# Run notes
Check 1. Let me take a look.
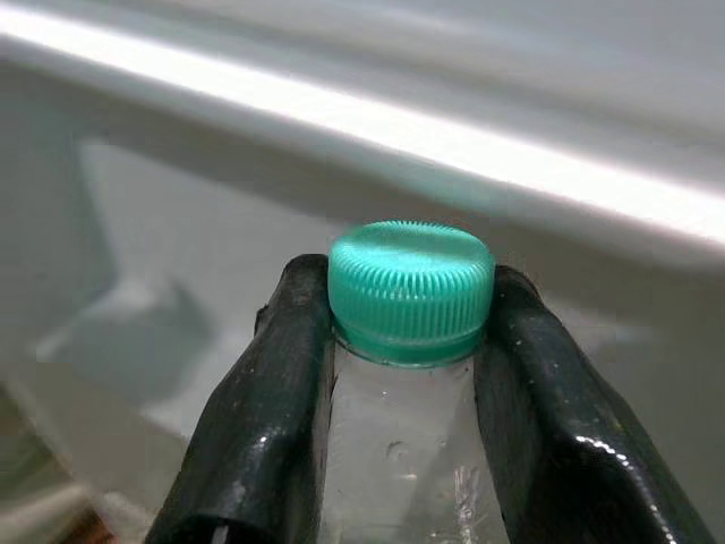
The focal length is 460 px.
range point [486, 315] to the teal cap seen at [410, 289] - 0.018 meters.
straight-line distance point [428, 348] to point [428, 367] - 0.005 meters.
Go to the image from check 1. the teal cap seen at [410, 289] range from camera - 0.071 meters.
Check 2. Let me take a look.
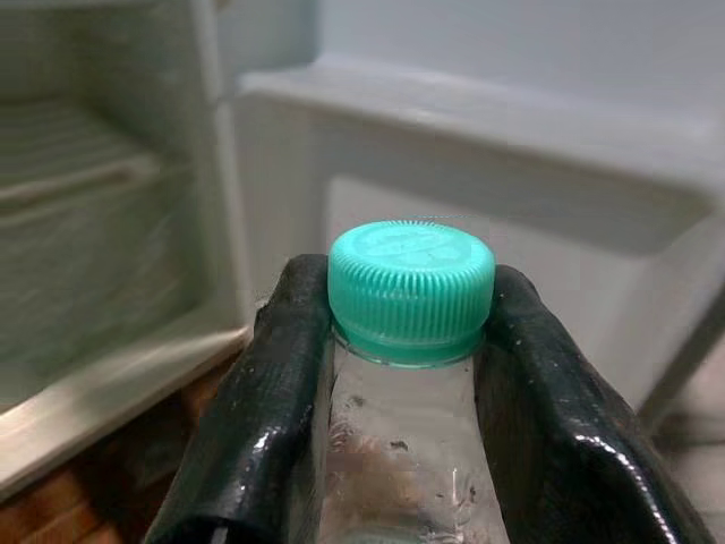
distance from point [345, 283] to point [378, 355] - 0.013 meters.
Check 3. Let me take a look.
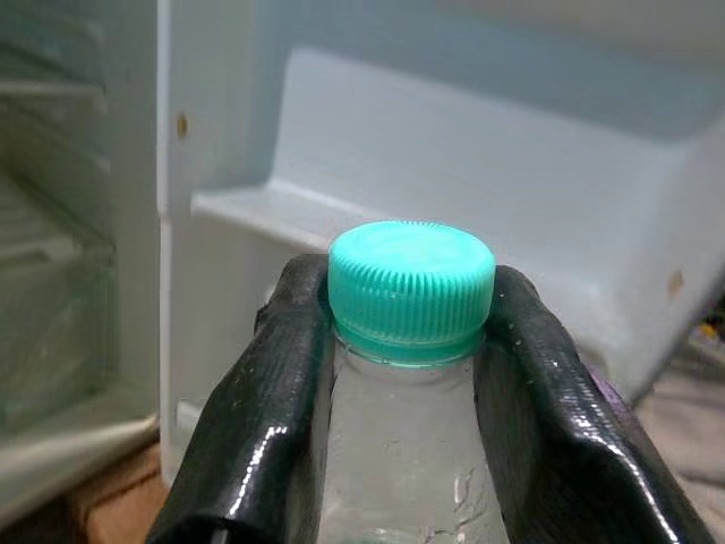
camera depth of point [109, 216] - 0.469 meters.
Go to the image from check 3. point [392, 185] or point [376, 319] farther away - Point [392, 185].
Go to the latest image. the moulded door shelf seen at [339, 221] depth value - 0.350 meters.
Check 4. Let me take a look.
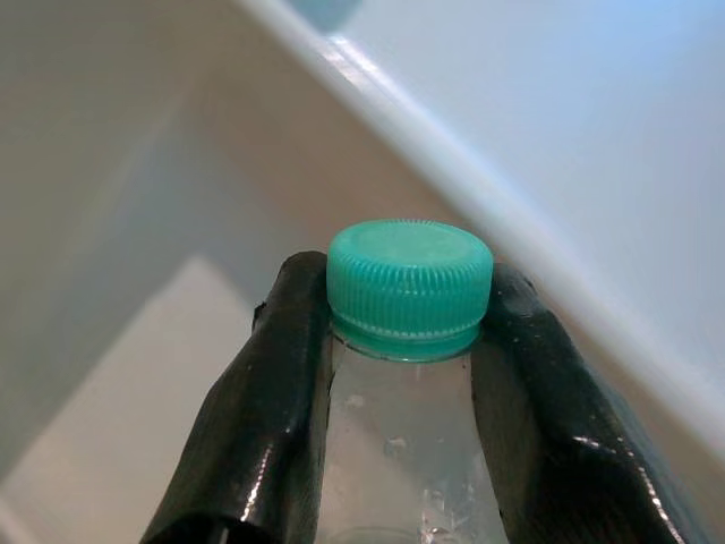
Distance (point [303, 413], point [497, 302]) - 0.038 meters.
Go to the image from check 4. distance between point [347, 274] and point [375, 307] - 0.007 meters.
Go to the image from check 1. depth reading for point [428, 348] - 0.075 meters.
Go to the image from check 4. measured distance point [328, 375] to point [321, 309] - 0.011 meters.
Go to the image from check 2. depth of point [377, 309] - 0.073 meters.
